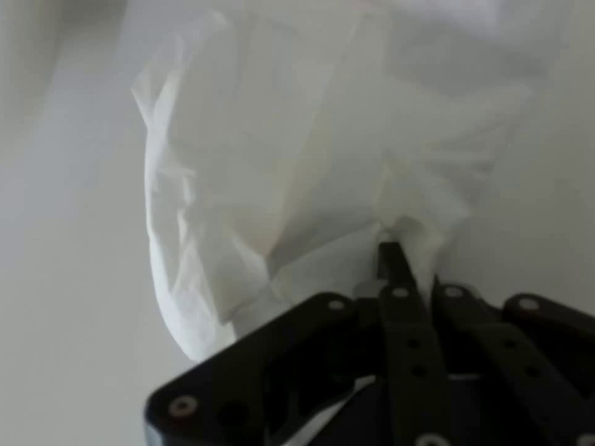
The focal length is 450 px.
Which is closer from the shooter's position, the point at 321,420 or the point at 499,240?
the point at 321,420

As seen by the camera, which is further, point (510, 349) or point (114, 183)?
point (114, 183)

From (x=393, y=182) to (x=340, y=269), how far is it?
37 mm

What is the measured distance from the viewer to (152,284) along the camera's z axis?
24.1 centimetres

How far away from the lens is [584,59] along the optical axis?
0.521 feet

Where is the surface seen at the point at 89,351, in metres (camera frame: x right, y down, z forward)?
(-0.114, 0.071, 0.254)

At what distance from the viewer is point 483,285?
0.523 feet

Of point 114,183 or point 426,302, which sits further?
point 114,183

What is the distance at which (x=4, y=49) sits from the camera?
350mm

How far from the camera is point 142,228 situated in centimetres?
25.3

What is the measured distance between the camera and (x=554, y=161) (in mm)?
157

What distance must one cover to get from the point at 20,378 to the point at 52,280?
61 millimetres

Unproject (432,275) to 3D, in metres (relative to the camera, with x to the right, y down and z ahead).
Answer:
(0.042, 0.016, 0.139)

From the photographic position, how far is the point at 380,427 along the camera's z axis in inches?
3.21

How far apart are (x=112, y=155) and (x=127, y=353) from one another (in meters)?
0.117

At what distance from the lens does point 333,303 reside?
11.9 centimetres

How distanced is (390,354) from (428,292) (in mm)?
41

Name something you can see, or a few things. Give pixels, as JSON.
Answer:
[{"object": "white tissue", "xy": [299, 155]}]
